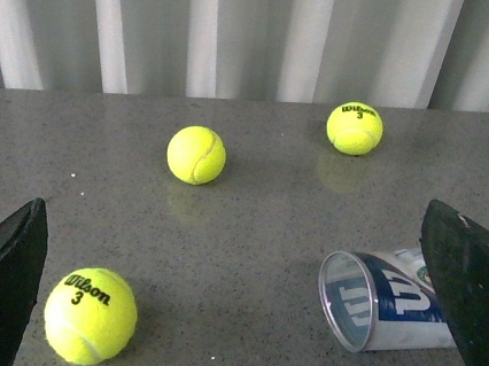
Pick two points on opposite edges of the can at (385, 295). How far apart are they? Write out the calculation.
Real span ≈ 6.8 cm
Edges: (383, 252), (388, 350)
Apparent span = √((388 − 383)² + (350 − 252)²) = 98 px
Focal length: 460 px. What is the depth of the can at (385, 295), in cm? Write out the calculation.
Distance = focal length × real span / apparent span = 460 × 6.8 / 98 = 31.9 cm
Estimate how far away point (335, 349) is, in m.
0.365
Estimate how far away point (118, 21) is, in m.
0.654
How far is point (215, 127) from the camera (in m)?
0.655
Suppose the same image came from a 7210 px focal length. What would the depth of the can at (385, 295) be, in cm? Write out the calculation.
Distance = focal length × real span / apparent span = 7210 × 6.8 / 98 = 500.3 cm
